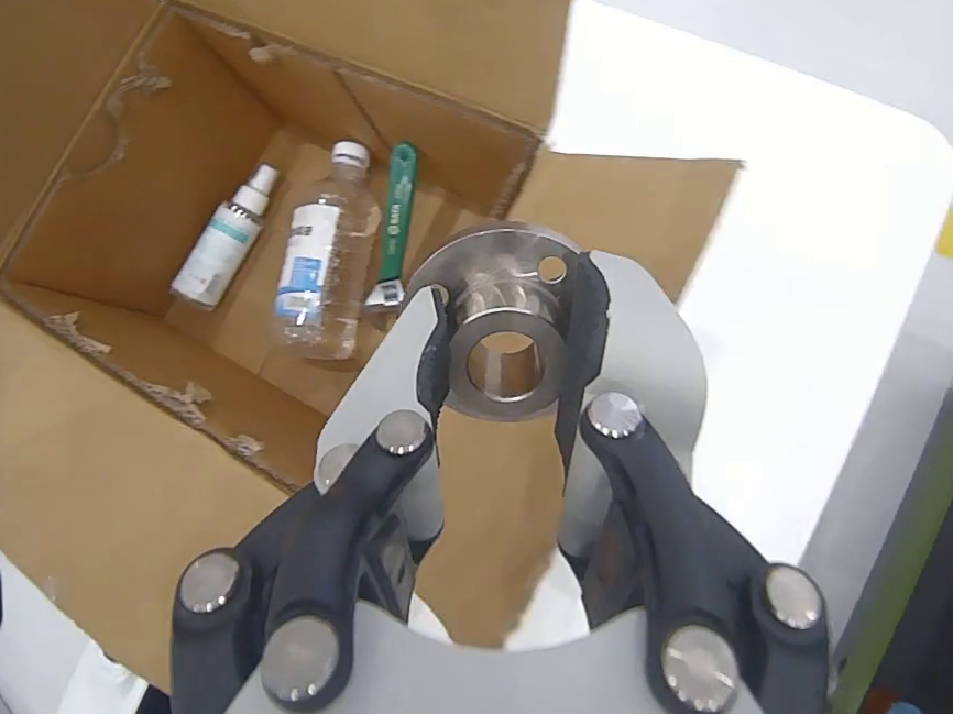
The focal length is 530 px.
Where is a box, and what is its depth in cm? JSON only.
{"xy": [65, 125], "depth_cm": 34.5}
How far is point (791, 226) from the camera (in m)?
0.42
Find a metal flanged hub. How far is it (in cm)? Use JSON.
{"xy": [505, 278], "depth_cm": 12.9}
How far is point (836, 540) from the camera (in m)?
0.89
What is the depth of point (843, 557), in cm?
88.4
